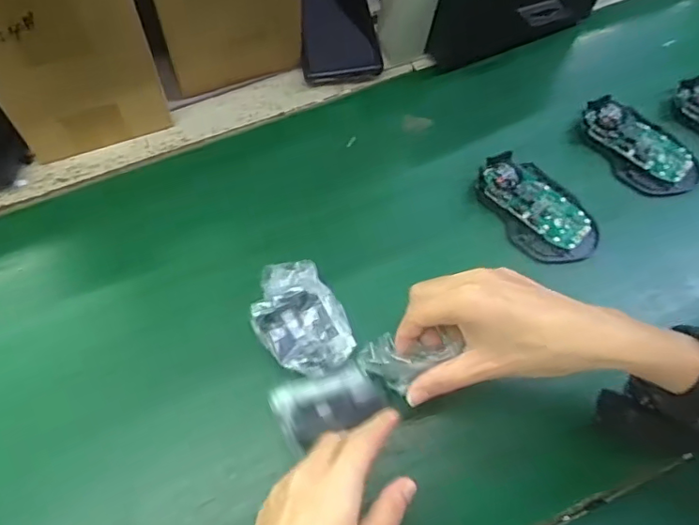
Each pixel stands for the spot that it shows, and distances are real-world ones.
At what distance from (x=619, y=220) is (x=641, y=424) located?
0.734 feet

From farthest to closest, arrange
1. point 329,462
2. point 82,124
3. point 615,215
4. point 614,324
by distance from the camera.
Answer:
point 615,215 > point 82,124 > point 614,324 > point 329,462

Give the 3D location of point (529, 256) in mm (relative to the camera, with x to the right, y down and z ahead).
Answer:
(158, -5, 498)

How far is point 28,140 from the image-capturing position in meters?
0.440

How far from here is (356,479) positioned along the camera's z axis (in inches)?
12.23

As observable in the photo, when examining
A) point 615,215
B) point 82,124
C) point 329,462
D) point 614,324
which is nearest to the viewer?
point 329,462

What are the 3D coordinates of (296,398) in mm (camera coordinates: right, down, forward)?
(-38, 94, 373)

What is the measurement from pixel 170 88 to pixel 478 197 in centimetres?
31.2

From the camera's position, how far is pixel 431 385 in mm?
366

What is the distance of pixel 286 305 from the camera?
404mm

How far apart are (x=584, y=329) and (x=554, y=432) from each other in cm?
12.2

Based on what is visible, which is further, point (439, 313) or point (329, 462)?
point (439, 313)

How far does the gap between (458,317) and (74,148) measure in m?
0.366

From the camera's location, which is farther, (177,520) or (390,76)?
(390,76)

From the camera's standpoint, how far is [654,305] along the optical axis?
1.649ft

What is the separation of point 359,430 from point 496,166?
11.03 inches

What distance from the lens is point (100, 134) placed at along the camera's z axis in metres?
0.472

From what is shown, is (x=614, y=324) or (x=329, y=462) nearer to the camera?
(x=329, y=462)

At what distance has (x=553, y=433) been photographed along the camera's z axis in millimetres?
432

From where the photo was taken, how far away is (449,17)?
548 millimetres

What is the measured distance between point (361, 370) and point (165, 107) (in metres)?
0.303

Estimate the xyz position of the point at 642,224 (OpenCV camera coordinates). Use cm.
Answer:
(27.7, -3.6, 54.4)

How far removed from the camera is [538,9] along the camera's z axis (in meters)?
0.535
